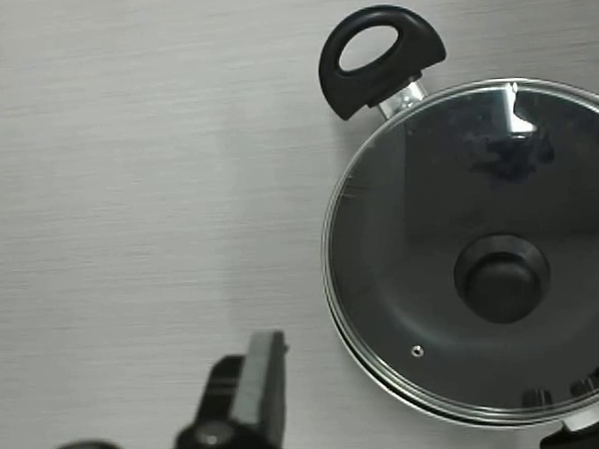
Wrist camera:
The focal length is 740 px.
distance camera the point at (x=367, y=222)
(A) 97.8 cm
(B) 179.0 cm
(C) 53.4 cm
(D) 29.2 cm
C
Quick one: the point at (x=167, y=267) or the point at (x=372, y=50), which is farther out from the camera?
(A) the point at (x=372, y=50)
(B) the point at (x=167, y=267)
B
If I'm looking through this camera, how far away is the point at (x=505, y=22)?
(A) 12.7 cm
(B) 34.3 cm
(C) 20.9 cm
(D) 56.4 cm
D
